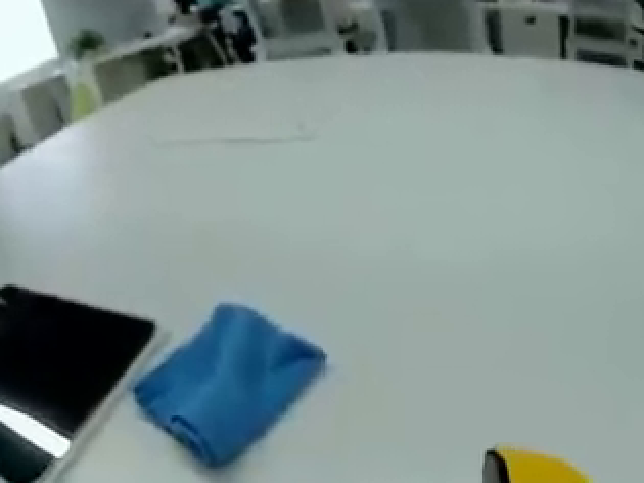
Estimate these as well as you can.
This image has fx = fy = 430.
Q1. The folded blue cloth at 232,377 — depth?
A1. Depth: 22.2 centimeters.

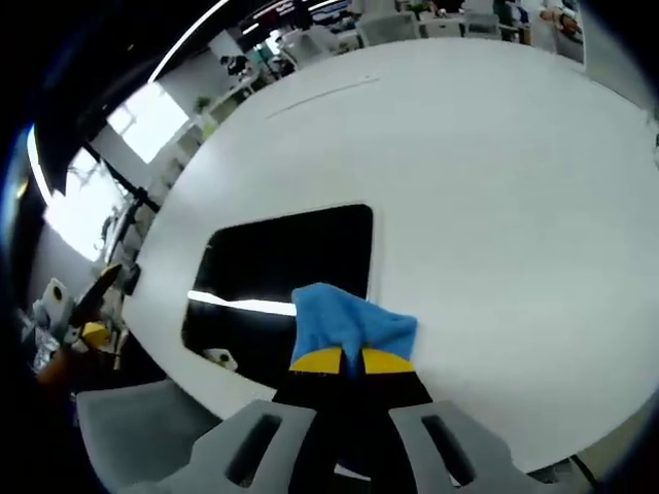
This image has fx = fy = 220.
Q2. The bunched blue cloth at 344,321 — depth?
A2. Depth: 11.0 centimeters.

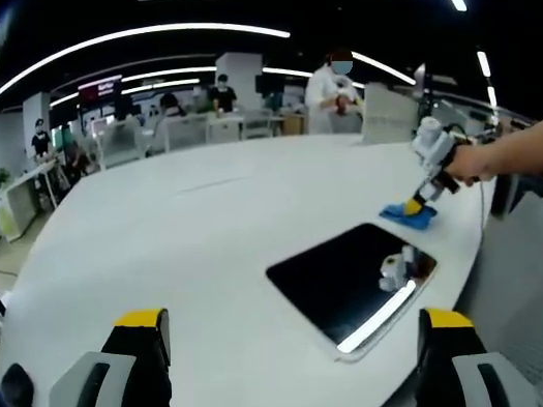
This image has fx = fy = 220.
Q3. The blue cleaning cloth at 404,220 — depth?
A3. Depth: 38.2 centimeters.

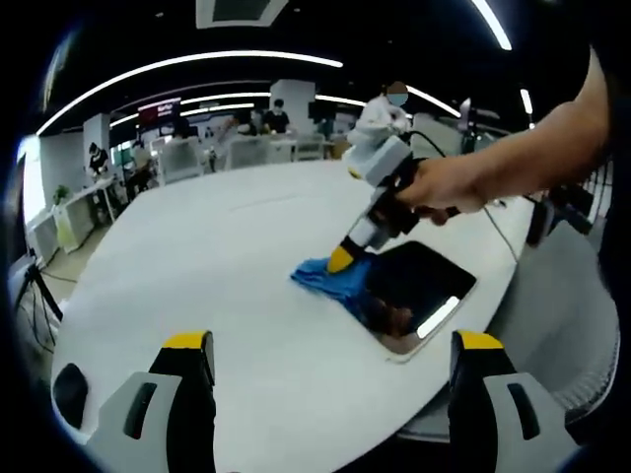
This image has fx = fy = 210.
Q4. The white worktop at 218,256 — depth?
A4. Depth: 34.4 centimeters.

